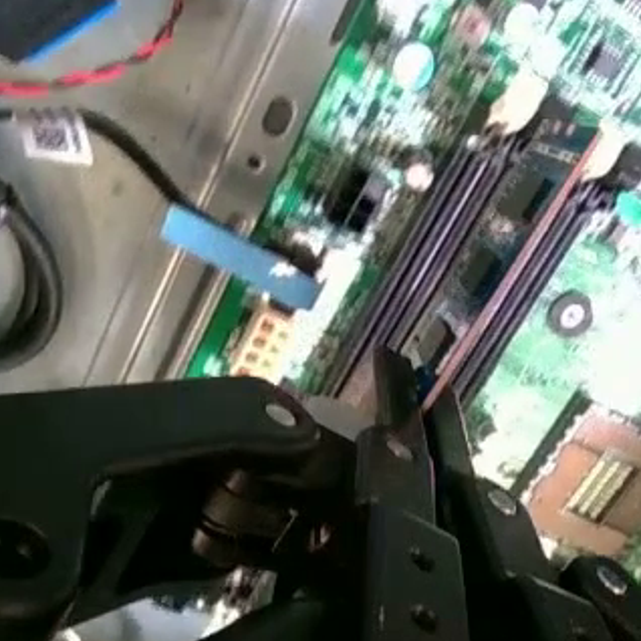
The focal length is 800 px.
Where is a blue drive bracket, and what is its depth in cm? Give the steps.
Position in the image: (194, 232)
Edges: (166, 217), (315, 298)
Size in pixels = √((315 − 166)² + (298 − 217)²) = 170 px
True size ≈ 3.5 cm
Distance from the camera = focal length × true size / size in pixels = 800 × 3.5 / 170 = 16.5 cm
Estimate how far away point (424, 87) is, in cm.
17.2
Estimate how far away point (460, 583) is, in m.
0.09
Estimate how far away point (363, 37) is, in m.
0.17
